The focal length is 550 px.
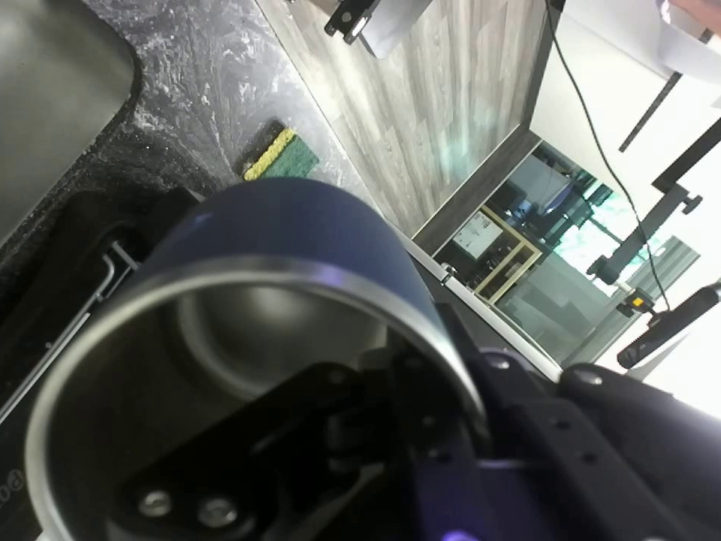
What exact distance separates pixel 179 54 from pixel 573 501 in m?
0.370

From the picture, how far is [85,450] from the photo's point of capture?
0.434ft

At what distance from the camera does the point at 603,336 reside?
574.0cm

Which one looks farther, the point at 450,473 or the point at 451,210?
the point at 451,210

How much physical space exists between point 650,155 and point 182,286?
15.391 ft

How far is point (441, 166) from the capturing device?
4.631 m

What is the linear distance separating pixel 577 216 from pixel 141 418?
235.14 inches

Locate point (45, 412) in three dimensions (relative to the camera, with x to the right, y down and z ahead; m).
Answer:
(-0.065, 0.029, 0.111)

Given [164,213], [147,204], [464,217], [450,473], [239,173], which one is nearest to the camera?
[450,473]

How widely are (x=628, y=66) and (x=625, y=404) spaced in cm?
405.0

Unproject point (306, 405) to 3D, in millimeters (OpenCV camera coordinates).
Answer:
(-11, 27, 109)

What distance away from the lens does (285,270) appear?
0.348 feet

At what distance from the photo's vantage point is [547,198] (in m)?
5.787

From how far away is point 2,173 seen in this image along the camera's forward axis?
1.300ft

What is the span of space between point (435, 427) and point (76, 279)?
35.8 cm

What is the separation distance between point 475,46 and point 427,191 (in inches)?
63.10

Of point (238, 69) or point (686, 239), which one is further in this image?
point (686, 239)

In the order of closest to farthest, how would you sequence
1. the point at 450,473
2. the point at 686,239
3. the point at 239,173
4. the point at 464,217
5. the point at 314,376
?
1. the point at 450,473
2. the point at 314,376
3. the point at 239,173
4. the point at 686,239
5. the point at 464,217

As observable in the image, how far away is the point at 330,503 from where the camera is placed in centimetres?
11.3

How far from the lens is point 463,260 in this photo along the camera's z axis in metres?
6.188

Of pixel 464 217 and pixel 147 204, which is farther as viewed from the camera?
pixel 464 217

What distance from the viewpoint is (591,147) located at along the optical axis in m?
4.782

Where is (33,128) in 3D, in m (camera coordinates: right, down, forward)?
(-0.241, -0.105, 0.394)
